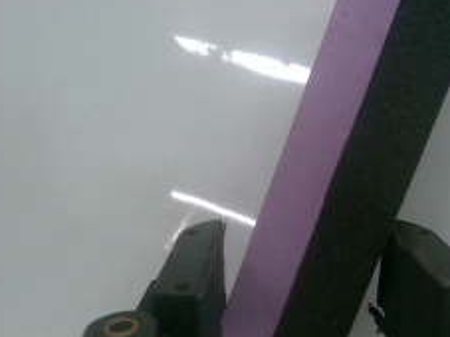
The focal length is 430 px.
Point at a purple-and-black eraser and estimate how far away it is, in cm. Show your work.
Position in the image: (351, 181)
Endpoints: (282, 156), (401, 200)
Size in pixels = √((401 - 282)² + (200 - 156)²) = 127 px
Physical size ≈ 2.6 cm
Distance from the camera = focal length · physical size / size in pixels = 430 · 2.6 / 127 = 8.8 cm
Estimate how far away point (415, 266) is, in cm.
8.3
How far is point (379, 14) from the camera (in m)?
0.081
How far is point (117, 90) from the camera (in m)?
0.160
